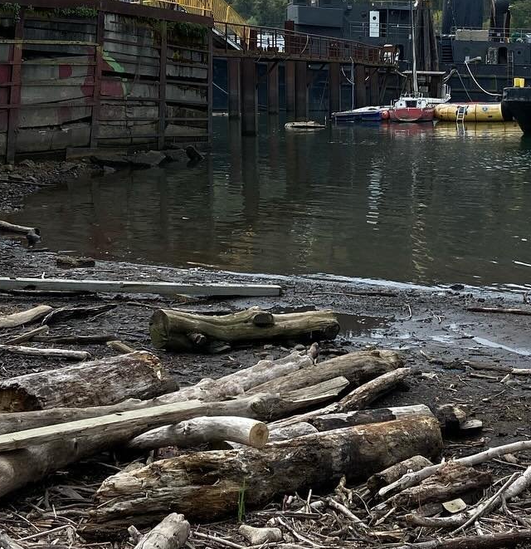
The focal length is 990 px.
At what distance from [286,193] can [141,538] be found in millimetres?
19481

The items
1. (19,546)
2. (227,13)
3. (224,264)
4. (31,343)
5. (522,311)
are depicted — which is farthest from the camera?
(227,13)

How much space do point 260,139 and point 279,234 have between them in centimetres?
2737

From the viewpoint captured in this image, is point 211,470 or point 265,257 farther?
point 265,257

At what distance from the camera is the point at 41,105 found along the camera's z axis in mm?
25032

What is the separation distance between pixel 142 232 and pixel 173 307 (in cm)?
674

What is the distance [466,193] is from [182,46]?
1126cm

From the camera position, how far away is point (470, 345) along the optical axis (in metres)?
9.62

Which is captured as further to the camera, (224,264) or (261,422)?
(224,264)

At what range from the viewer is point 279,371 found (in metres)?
7.11

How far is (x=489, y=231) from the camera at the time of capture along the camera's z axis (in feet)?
58.2

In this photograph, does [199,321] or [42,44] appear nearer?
[199,321]

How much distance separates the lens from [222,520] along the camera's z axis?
4.93m

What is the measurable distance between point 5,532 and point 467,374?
4689mm

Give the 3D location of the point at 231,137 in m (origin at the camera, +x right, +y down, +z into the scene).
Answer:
(-1.54, -6.15, 44.14)

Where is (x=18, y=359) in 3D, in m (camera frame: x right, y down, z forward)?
(-1.88, 0.63, 7.88)

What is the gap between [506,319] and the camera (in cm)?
1084

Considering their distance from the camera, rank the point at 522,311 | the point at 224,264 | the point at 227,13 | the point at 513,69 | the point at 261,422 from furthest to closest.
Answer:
1. the point at 513,69
2. the point at 227,13
3. the point at 224,264
4. the point at 522,311
5. the point at 261,422

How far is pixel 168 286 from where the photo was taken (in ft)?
36.3

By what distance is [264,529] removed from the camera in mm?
4704

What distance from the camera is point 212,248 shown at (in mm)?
15735

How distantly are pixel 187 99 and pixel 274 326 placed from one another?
23.5 m

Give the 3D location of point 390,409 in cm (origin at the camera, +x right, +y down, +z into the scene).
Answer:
(79, 85, 631)
